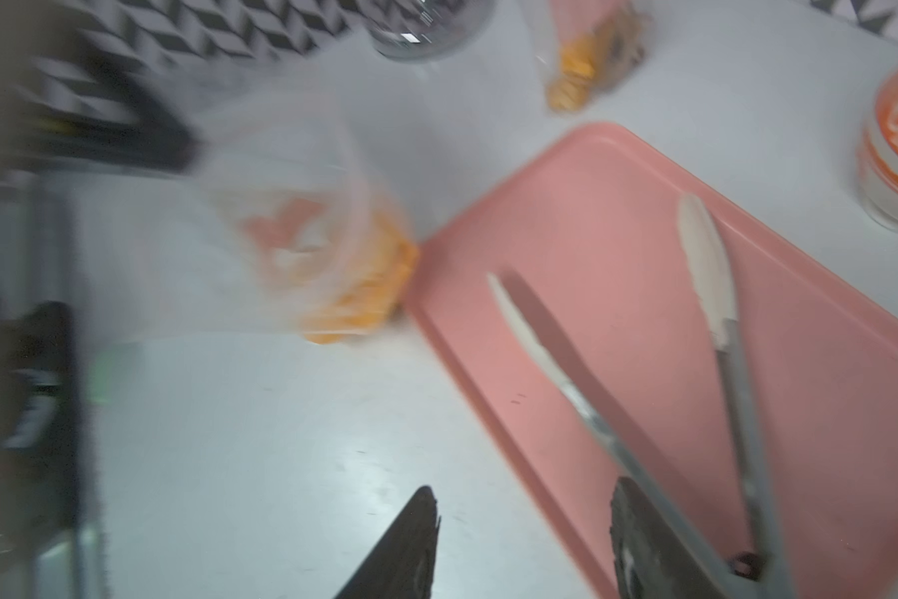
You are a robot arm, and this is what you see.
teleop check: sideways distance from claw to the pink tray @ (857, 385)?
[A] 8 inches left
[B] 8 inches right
B
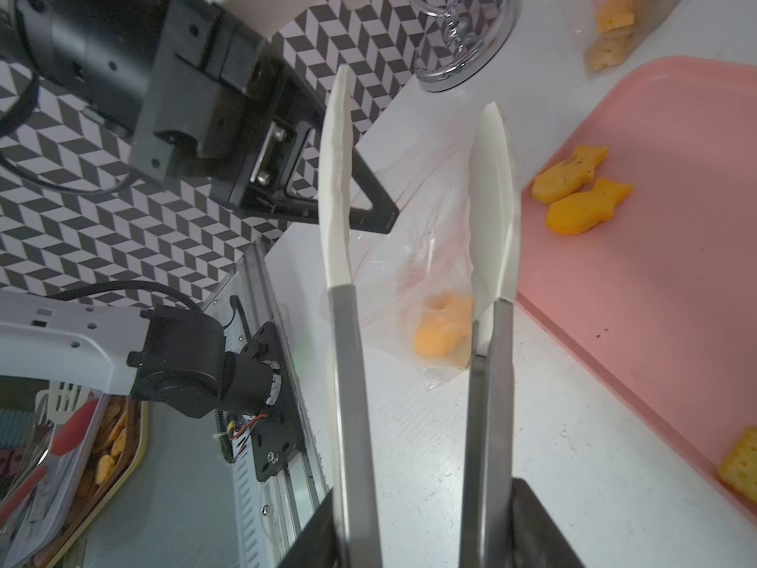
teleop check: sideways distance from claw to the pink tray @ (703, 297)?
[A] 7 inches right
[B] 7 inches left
A
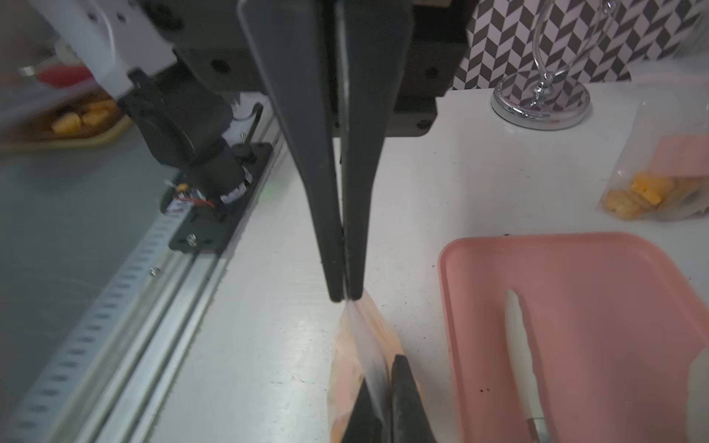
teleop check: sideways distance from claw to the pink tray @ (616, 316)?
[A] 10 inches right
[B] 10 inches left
A
